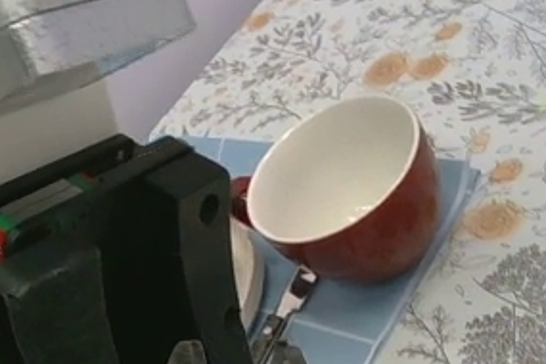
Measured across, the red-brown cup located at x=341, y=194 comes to 3.9in.
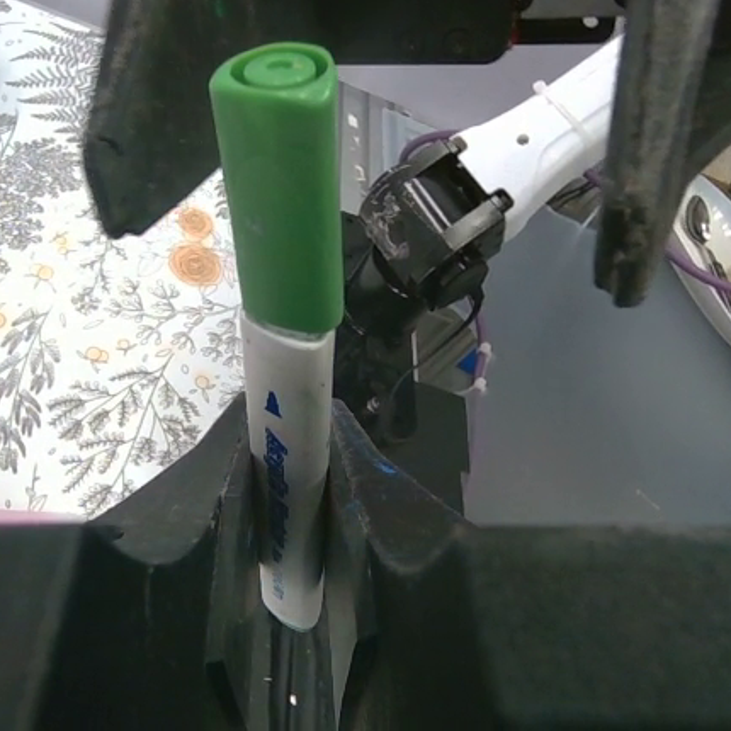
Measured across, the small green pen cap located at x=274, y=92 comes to 0.5in.
